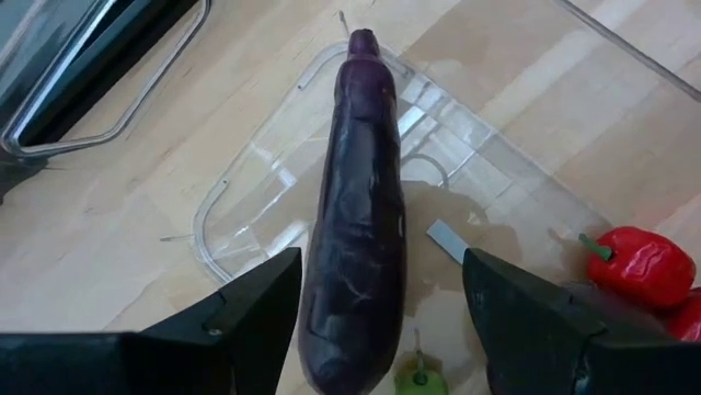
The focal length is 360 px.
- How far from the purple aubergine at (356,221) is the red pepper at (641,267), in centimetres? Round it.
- Approx. 12 cm
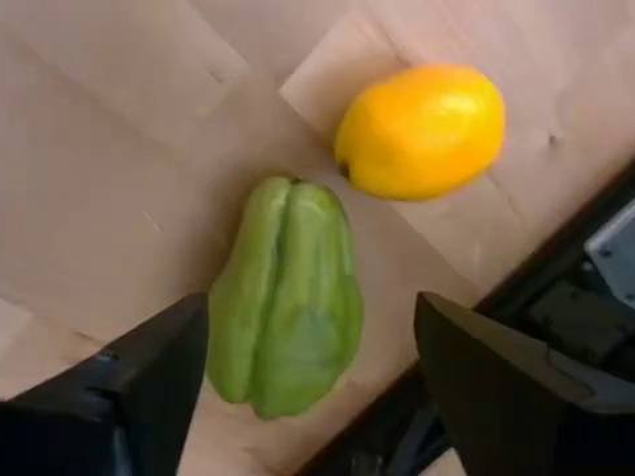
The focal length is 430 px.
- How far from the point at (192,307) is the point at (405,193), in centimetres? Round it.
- Approx. 12 cm
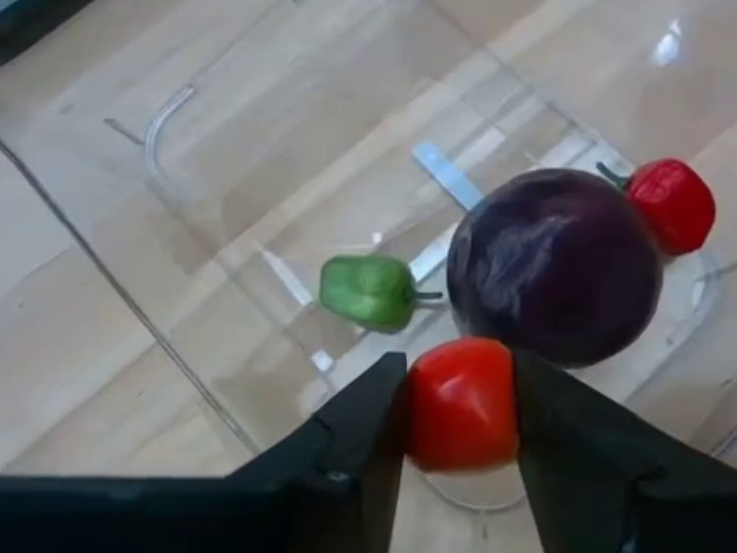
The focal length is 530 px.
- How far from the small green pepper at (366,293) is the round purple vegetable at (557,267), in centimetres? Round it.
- Approx. 7 cm
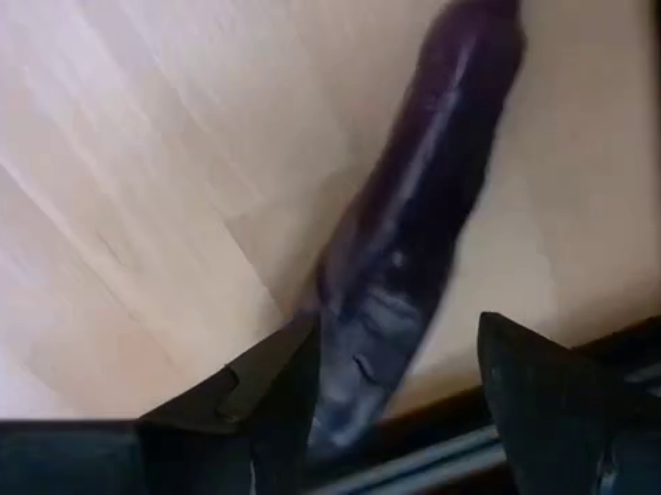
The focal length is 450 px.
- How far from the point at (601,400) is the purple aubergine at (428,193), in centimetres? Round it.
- Approx. 7 cm
